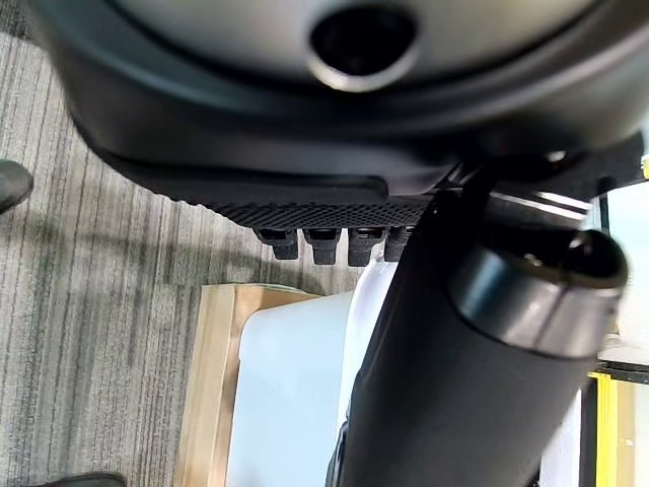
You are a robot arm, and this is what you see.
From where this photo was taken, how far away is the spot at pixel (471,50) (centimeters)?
It's about 4.0 cm away.
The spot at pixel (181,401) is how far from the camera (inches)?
Looks like 20.8 in.
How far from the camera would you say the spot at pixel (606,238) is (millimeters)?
Around 62 mm.
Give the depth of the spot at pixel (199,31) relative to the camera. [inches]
I'd say 1.6 in.
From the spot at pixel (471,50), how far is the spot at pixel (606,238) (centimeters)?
That's roughly 4.9 cm.
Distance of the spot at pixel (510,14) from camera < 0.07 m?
Yes.
